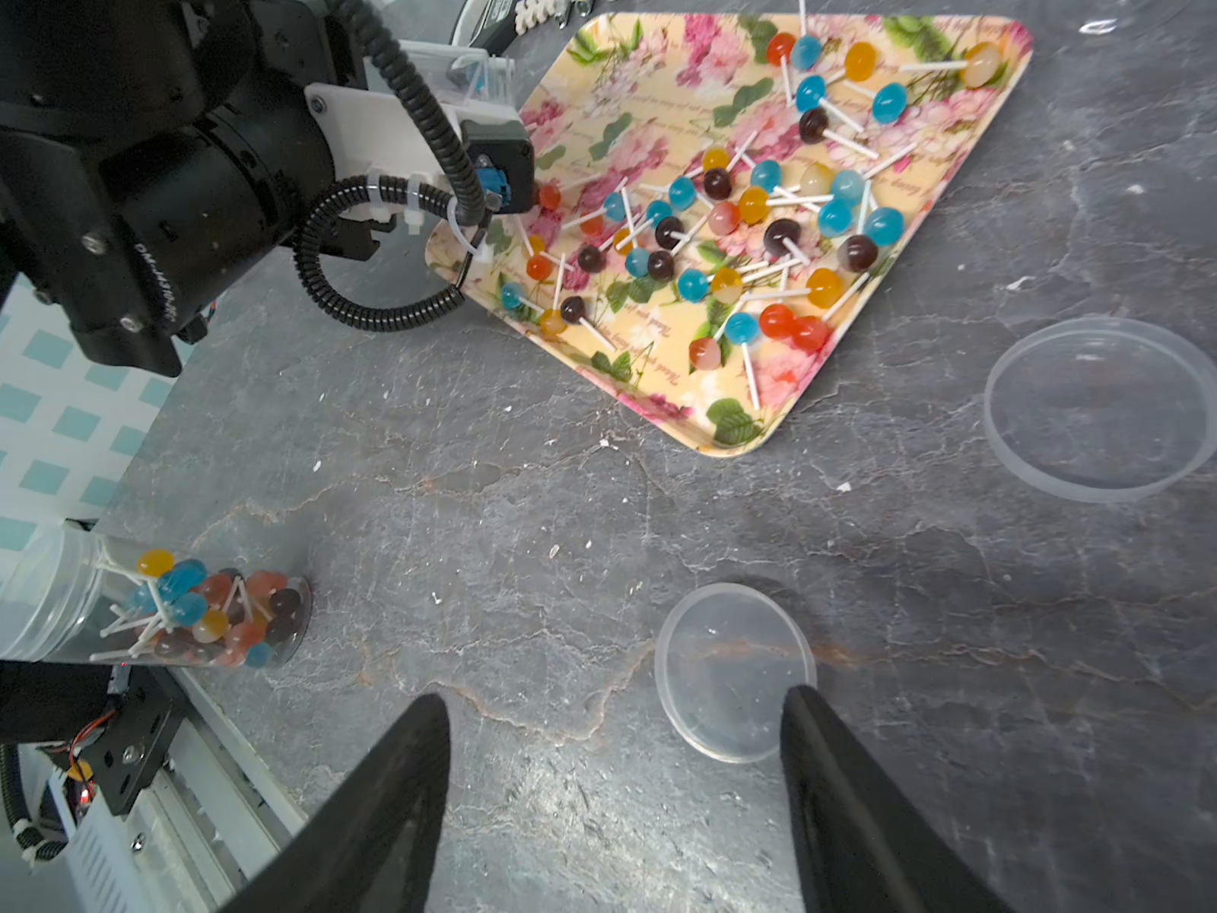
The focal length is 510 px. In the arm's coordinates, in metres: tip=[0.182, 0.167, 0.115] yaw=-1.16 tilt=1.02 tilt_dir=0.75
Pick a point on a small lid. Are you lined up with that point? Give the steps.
Small lid: pixel (39, 600)
Going straight down, the gripper lands at: (758, 729)
Error right in the picture ≈ -0.275 m
Error up in the picture ≈ 0.044 m
Picture right, in the arm's axes = (cos(yaw), sin(yaw)) = (cos(-1.16), sin(-1.16)) = (0.399, -0.917)
Picture up, in the arm's axes = (-sin(yaw), cos(yaw)) = (0.917, 0.399)
Move = error right × picture right + error up × picture up = -0.275 × (0.399, -0.917) + 0.044 × (0.917, 0.399) = (-0.069, 0.270) m
Goal = tip + move = (0.182, 0.167) + (-0.069, 0.270) = (0.113, 0.437) m
Distance to move = √((-0.069)² + 0.270²) = 0.279 m
Lined up (within 0.02 m)? 0.279 ≥ 0.02, so no
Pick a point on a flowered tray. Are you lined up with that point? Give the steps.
Flowered tray: pixel (658, 87)
Going straight down, the gripper lands at: (758, 729)
Error right in the picture ≈ -0.017 m
Error up in the picture ≈ 0.338 m
Picture right, in the arm's axes = (cos(yaw), sin(yaw)) = (cos(-1.16), sin(-1.16)) = (0.399, -0.917)
Picture up, in the arm's axes = (-sin(yaw), cos(yaw)) = (0.917, 0.399)
Move = error right × picture right + error up × picture up = -0.017 × (0.399, -0.917) + 0.338 × (0.917, 0.399) = (0.303, 0.150) m
Goal = tip + move = (0.182, 0.167) + (0.303, 0.150) = (0.485, 0.317) m
Distance to move = √(0.303² + 0.150²) = 0.338 m
Lined up (within 0.02 m)? 0.338 ≥ 0.02, so no
